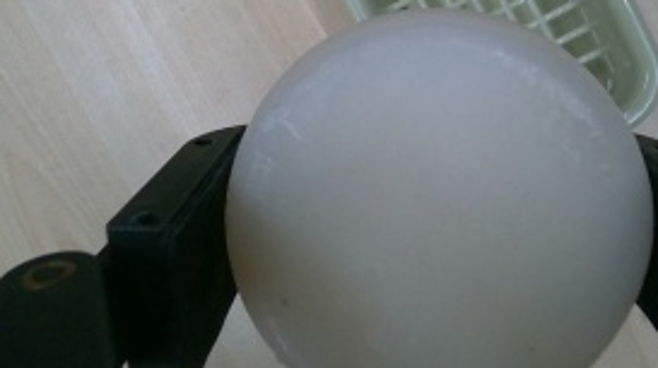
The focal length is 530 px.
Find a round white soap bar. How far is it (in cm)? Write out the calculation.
Position in the image: (439, 188)
Endpoints: (227, 209), (649, 209)
Size in the image = 649 - 227 = 422 px
Real size ≈ 6.3 cm
Depth = focal length × real size / size in the image = 530 × 6.3 / 422 = 7.9 cm
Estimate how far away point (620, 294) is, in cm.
7.7
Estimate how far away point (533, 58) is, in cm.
7.5
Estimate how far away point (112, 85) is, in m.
0.215
